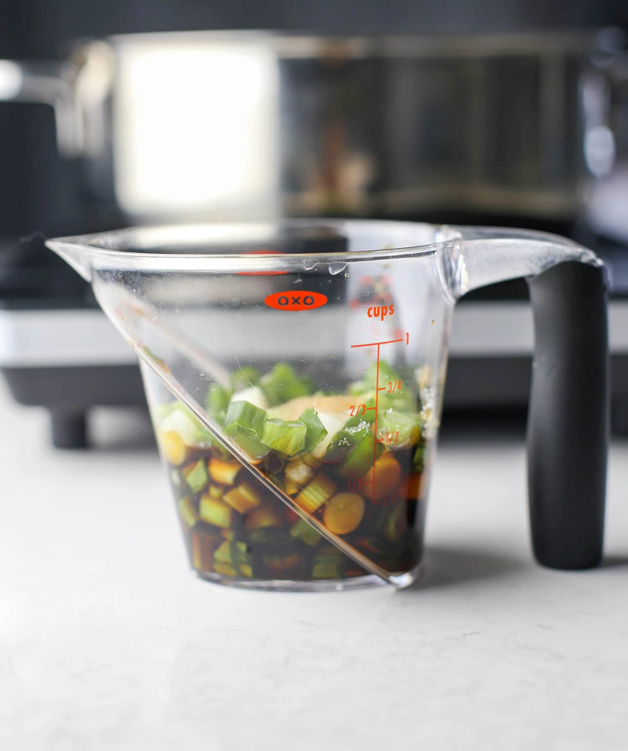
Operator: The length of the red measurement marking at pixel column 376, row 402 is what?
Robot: 4.2 cm
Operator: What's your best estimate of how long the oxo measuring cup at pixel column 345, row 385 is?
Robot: 15.5 cm
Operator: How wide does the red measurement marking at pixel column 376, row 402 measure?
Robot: 1.4 cm
